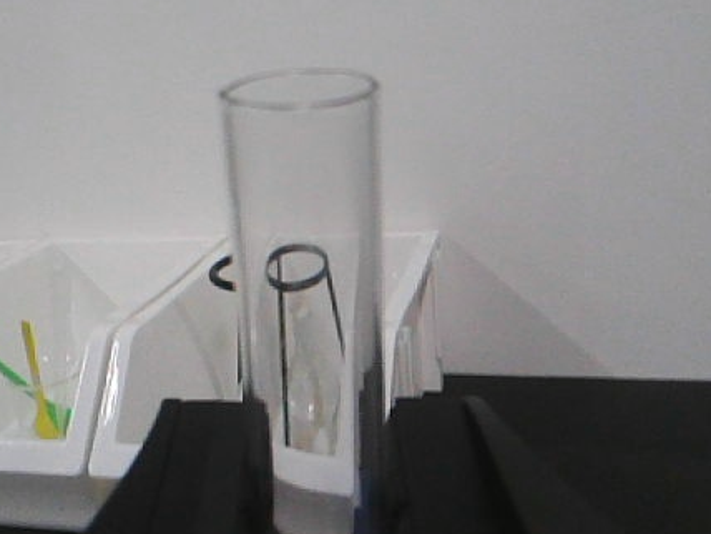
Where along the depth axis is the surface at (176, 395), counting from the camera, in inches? The depth is 19.3in.
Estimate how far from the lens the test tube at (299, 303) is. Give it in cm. I'd estimate 10.9cm.
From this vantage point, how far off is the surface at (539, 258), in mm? The depth is 574mm.
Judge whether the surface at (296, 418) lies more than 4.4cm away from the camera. Yes.
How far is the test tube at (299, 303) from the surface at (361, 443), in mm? Somewhere around 20mm.
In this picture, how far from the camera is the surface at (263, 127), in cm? Around 10.0cm.
